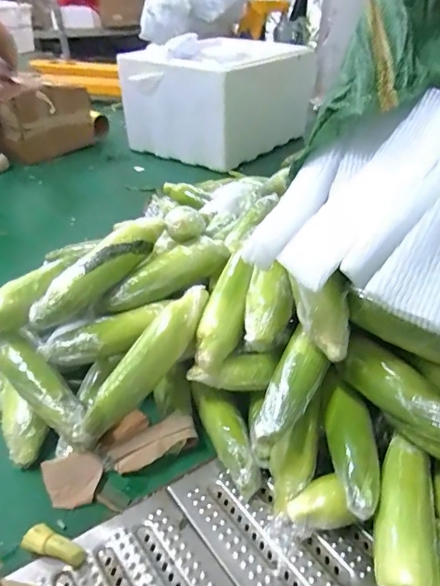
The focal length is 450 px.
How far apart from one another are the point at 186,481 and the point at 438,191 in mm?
438

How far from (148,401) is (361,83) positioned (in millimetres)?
490

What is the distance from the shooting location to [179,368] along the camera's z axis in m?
0.661

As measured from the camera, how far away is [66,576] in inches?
18.09

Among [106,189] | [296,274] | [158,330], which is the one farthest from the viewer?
[106,189]

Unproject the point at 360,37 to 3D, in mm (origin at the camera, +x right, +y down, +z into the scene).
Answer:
(140, -248, 477)

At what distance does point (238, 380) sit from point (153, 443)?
5.54 inches

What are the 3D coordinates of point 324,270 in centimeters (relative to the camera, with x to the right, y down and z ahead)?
(9.5, -1.9, 41.3)

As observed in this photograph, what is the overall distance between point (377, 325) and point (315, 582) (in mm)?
285

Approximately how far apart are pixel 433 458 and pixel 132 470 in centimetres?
36.8

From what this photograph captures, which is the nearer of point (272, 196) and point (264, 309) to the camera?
point (264, 309)

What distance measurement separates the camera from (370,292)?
0.374 m

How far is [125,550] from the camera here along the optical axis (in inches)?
18.95

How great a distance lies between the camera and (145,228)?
661 mm

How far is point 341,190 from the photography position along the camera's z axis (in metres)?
0.466

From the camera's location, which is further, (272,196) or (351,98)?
(272,196)

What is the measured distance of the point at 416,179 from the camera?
40.2 cm

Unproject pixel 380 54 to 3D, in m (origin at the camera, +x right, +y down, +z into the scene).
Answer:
(0.163, -0.236, 0.485)

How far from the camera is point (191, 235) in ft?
2.144

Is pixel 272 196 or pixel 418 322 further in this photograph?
pixel 272 196

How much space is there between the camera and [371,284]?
0.374m

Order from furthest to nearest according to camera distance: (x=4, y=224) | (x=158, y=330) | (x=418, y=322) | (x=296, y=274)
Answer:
(x=4, y=224), (x=158, y=330), (x=296, y=274), (x=418, y=322)

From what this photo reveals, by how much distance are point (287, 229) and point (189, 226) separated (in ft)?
0.719
